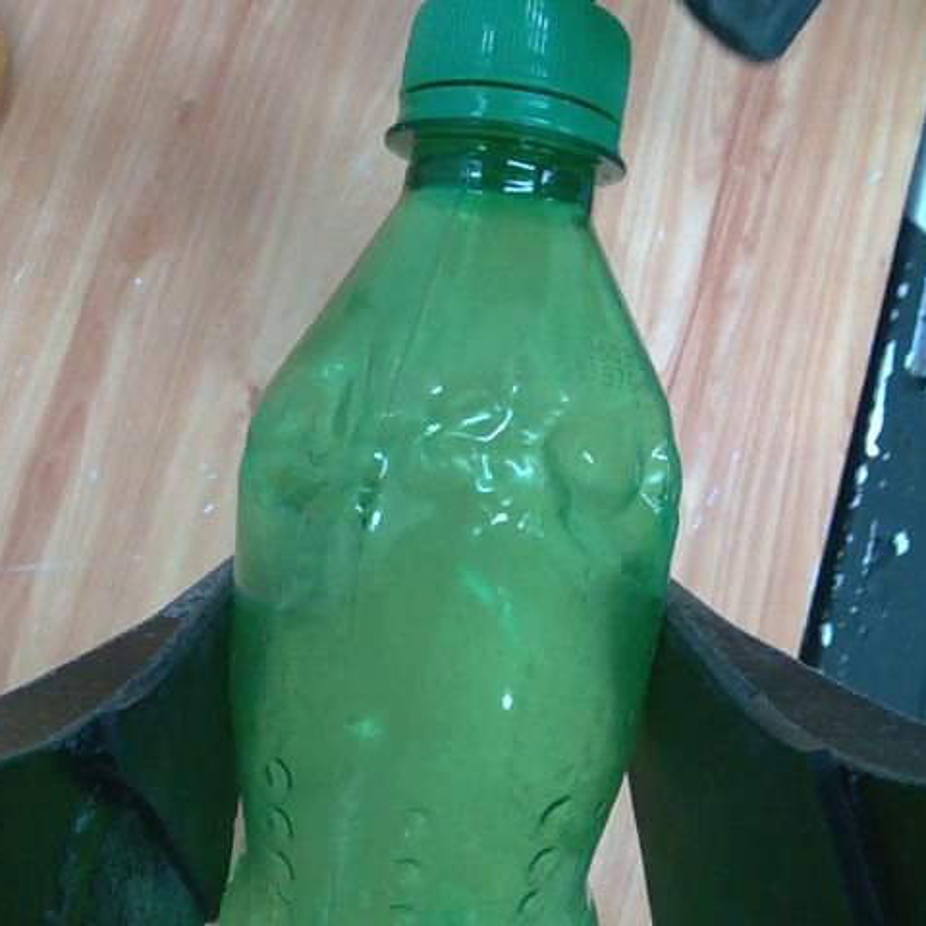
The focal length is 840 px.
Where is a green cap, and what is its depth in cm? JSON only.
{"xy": [517, 62], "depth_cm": 9.6}
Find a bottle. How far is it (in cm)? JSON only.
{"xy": [462, 473], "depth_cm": 9.2}
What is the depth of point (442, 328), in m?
0.10
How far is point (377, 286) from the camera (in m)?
0.10
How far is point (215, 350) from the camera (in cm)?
28.7
